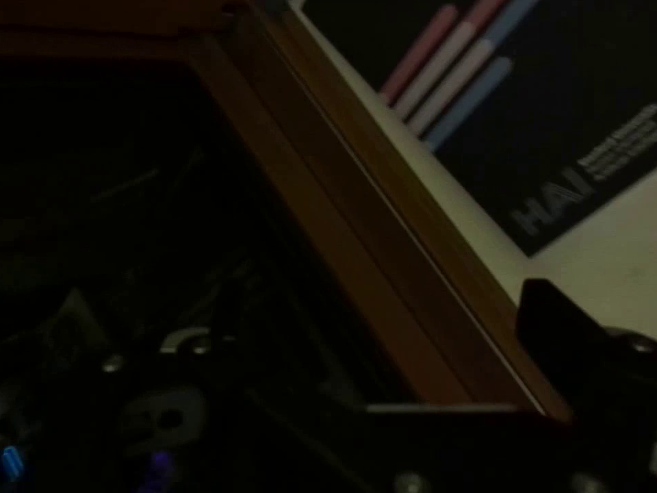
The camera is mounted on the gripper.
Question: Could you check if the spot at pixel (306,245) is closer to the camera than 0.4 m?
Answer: Yes.

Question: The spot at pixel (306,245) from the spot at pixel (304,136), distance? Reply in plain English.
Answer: I get 0.074 m.

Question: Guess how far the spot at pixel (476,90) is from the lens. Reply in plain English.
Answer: It's roughly 0.277 m from the lens.

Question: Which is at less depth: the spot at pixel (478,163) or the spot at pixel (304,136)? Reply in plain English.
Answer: The spot at pixel (478,163) is closest.

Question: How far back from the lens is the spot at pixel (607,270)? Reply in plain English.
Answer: I'd estimate 0.267 m.

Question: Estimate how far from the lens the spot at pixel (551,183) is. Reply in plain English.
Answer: Its depth is about 0.270 m.

